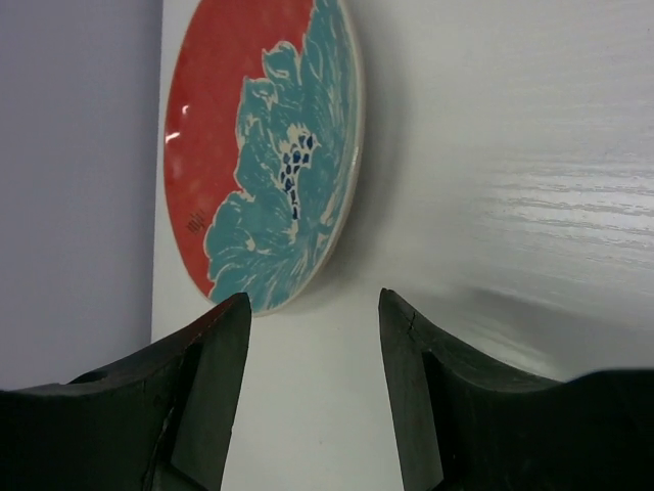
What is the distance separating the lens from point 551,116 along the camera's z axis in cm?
13.6

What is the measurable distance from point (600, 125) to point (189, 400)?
0.141 metres

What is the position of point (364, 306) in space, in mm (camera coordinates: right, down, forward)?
(18, 29, 204)

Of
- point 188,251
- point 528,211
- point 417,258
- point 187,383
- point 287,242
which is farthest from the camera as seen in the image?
point 188,251

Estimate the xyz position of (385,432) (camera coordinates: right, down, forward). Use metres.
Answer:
(0.028, 0.089, 0.195)

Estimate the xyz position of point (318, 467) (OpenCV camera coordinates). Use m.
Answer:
(-0.006, 0.128, 0.234)

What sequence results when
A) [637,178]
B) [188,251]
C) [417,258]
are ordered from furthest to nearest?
[188,251] → [417,258] → [637,178]

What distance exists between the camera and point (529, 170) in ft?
0.466

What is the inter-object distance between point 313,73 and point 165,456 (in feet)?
0.632

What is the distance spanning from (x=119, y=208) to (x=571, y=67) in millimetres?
408

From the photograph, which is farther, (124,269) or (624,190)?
(124,269)

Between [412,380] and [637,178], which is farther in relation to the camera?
[637,178]

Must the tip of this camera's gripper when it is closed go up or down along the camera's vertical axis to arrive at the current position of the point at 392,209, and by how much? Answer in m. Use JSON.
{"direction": "up", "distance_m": 0.037}

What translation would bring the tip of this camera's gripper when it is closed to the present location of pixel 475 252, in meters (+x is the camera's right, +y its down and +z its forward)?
(0.063, -0.018, 0.009)

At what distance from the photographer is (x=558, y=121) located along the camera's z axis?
13.5 centimetres

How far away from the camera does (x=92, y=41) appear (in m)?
0.371

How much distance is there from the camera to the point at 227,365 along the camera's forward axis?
11.1 cm

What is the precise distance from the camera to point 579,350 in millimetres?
132

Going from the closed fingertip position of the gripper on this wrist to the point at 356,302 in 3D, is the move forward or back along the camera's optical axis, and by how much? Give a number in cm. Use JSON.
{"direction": "forward", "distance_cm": 5.9}

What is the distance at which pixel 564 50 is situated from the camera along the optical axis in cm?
13.3

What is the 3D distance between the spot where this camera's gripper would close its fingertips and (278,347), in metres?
0.123

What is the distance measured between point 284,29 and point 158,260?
280 mm

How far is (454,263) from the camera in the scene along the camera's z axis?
16.5 centimetres

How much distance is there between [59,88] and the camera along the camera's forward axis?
362mm

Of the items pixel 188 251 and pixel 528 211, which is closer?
pixel 528 211

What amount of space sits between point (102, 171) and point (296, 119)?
26.7 centimetres

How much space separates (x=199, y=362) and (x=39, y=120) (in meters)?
0.381
